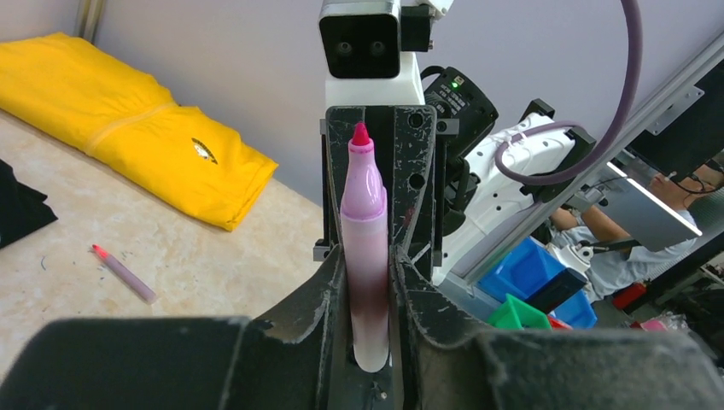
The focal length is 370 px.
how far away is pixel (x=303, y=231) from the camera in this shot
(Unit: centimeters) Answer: That's 72.4 cm.
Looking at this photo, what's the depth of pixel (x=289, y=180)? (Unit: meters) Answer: Looks like 0.861 m.
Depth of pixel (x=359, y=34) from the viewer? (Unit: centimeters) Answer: Close to 19.1 cm.
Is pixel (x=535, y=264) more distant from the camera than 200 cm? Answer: No
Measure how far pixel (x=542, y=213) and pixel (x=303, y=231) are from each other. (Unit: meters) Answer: I'd say 0.525 m.
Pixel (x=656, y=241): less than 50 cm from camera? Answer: No
